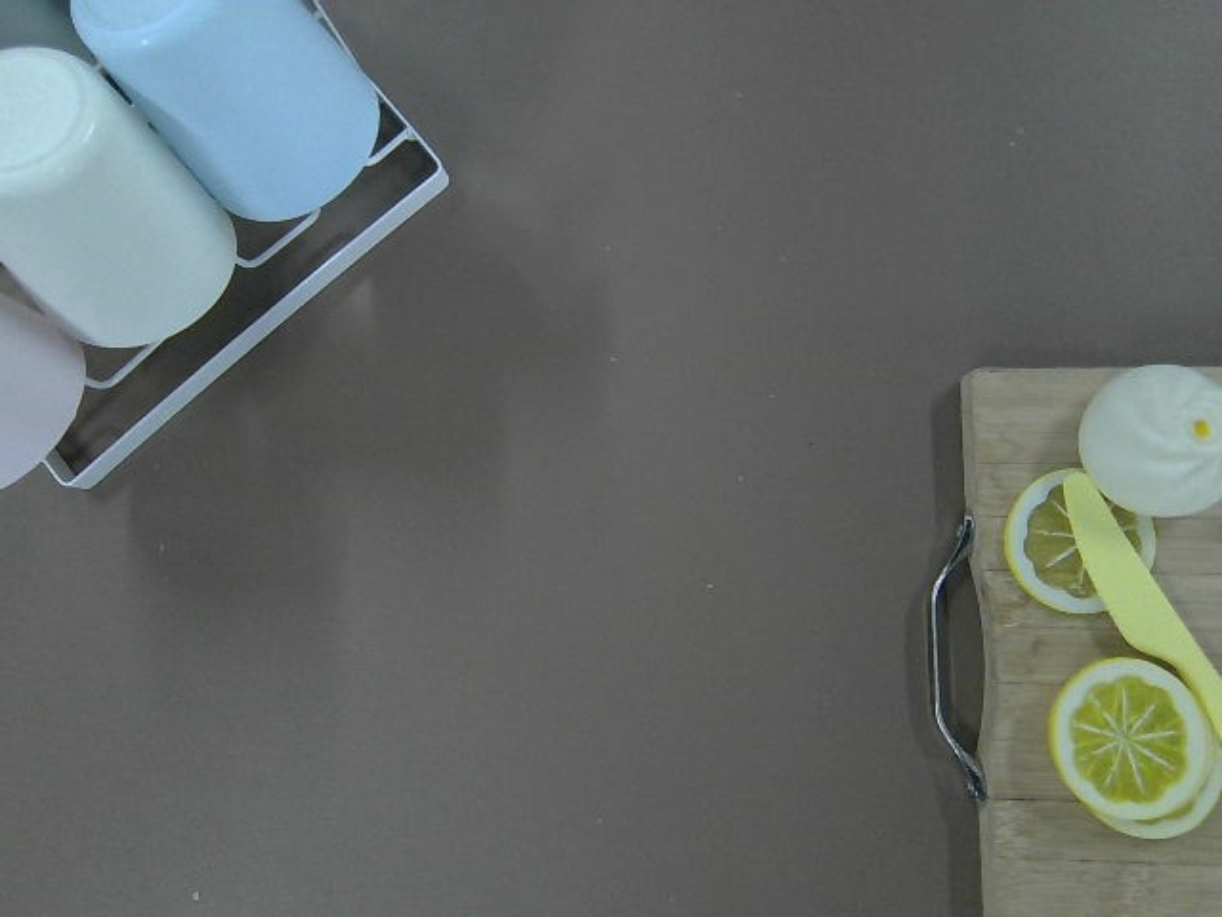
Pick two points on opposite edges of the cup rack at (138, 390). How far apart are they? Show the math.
Real size ≈ 23.0 cm
Edge pixels: (45, 462), (417, 133)
Apparent size = √((417 - 45)² + (462 - 133)²) = 497 px
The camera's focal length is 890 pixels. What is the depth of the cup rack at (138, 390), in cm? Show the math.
Distance = focal length · real size / apparent size = 890 · 23.0 / 497 = 41.2 cm
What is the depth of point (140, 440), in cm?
41.1
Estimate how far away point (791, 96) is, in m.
0.41
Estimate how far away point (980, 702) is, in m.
0.37
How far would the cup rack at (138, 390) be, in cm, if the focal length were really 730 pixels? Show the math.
Distance = focal length · real size / apparent size = 730 · 23.0 / 497 = 33.8 cm
